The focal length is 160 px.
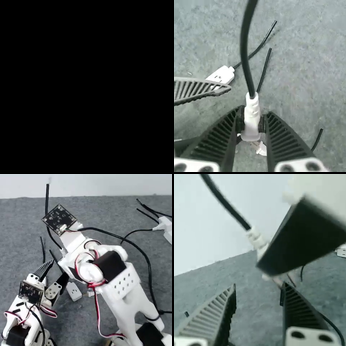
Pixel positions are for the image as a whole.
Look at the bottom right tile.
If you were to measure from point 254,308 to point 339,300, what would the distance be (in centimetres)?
17.1

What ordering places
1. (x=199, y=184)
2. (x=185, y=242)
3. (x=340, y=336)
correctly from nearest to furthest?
(x=340, y=336) → (x=199, y=184) → (x=185, y=242)

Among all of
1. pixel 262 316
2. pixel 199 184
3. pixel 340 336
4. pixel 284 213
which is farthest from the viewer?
pixel 284 213

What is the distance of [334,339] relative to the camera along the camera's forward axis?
0.074 metres

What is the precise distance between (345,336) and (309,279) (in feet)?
0.499

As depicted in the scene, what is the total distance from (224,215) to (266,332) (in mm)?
332

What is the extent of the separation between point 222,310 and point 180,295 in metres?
0.345

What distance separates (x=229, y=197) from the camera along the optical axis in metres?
0.445

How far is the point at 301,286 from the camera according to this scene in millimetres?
378

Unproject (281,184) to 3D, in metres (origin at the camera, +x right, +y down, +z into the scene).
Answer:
(0.067, -0.230, 0.500)

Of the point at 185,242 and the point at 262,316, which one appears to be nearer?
the point at 262,316

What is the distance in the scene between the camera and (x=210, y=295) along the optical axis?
0.377 metres

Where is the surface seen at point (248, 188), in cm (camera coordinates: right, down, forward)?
(-3.2, -20.2, 45.8)

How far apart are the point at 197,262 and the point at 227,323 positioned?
423 millimetres

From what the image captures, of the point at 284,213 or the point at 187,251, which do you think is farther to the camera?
the point at 284,213

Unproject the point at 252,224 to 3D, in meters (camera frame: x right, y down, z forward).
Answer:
(-0.024, -0.112, 0.511)

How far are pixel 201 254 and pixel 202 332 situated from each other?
43.1 centimetres

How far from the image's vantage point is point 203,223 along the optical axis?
445 millimetres

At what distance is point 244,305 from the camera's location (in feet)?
1.116

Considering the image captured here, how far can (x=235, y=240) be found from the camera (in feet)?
1.677

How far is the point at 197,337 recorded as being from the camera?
2.82 inches

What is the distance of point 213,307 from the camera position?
3.71 inches
